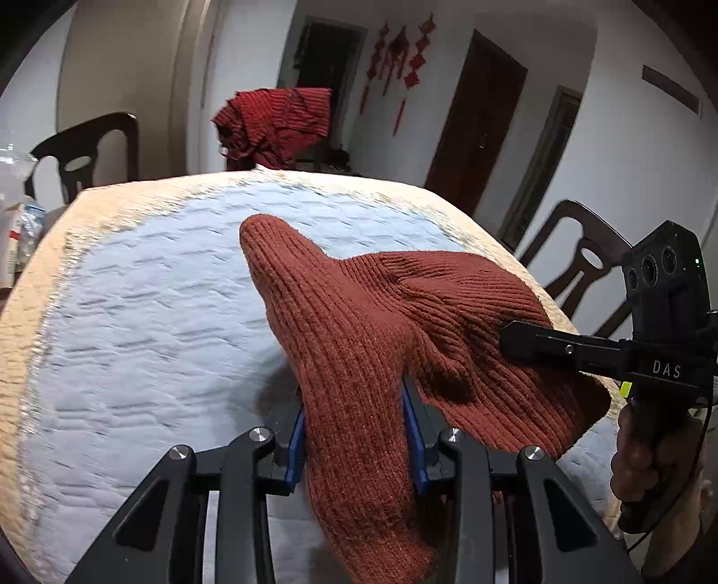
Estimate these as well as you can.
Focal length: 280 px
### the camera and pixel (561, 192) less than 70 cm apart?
nope

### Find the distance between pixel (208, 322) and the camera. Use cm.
21.1

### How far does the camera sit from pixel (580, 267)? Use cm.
55.4

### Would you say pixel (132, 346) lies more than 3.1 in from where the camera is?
yep

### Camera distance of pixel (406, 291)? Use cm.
15.8

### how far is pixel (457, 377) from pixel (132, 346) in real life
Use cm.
24.1

